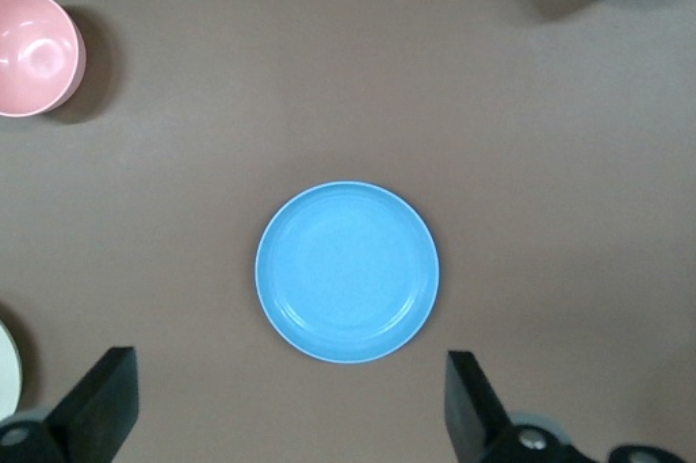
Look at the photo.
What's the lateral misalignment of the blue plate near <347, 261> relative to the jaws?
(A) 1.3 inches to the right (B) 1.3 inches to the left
A

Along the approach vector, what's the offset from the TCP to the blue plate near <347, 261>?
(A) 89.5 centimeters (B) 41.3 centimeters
B

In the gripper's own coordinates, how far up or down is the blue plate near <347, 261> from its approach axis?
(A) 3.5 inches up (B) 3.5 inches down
B

